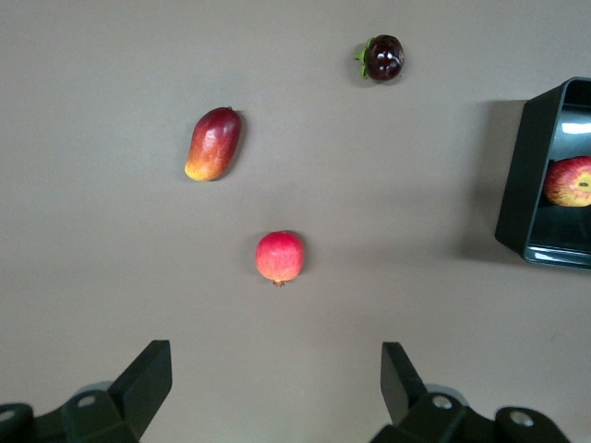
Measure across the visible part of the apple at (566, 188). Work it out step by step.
Physical span ≈ 6.7 cm
Endpoints: (566, 159), (566, 206)
Apparent span = 206 − 159 = 47 px
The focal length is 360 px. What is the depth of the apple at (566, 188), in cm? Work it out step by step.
Distance from the camera = focal length × physical span / apparent span = 360 × 6.7 / 47 = 51.3 cm
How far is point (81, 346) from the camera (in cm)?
66.2
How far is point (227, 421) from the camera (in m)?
0.67
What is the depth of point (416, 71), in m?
0.54
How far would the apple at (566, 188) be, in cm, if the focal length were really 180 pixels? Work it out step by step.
Distance from the camera = focal length × physical span / apparent span = 180 × 6.7 / 47 = 25.7 cm
